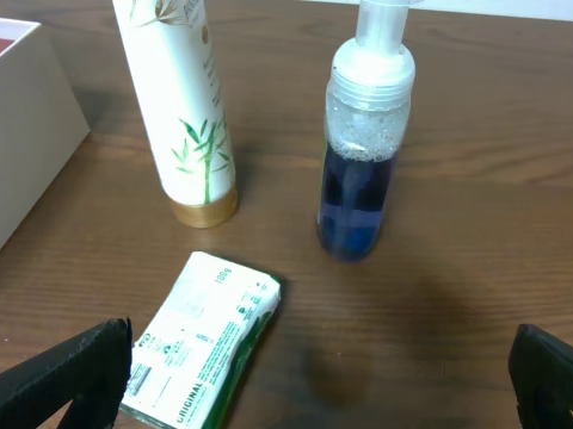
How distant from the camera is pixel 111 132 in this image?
34.5 centimetres

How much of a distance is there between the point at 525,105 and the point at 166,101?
14.31 inches

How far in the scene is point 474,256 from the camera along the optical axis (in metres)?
0.259

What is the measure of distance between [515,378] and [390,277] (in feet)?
0.521

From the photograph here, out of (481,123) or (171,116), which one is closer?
(171,116)

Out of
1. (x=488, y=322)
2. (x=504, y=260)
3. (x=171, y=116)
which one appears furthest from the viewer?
(x=504, y=260)

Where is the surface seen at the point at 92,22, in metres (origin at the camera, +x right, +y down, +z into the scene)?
(-0.232, -0.232, 0.482)

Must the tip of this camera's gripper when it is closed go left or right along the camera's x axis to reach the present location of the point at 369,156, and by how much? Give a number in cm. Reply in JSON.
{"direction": "right", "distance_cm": 3.4}

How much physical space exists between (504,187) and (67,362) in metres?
0.319

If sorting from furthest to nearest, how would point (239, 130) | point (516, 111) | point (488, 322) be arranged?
1. point (516, 111)
2. point (239, 130)
3. point (488, 322)

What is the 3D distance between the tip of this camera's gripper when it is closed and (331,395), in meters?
0.125

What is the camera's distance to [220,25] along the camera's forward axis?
483 millimetres

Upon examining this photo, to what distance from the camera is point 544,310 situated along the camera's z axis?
0.231m

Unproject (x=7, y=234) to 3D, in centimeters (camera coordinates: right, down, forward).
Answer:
(-18.2, 1.3, 26.9)

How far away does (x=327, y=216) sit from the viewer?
0.787 ft

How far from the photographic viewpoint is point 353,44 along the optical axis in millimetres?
180

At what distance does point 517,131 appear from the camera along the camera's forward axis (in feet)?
1.149

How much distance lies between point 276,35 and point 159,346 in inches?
15.63

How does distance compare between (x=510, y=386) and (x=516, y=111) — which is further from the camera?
(x=516, y=111)

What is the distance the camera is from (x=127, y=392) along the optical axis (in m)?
0.178

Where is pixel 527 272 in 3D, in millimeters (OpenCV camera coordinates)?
(164, 39, 250)

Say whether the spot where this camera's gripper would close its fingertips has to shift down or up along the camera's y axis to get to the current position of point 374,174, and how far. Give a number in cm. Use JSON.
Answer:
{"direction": "up", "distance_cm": 5.5}

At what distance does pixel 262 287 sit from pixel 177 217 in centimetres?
10.2

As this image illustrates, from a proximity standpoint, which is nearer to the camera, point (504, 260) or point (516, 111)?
point (504, 260)

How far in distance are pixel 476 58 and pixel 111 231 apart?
1.417 ft

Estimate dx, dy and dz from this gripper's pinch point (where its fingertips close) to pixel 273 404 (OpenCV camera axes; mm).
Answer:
(-14, 64, 106)

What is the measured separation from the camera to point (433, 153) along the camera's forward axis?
330mm
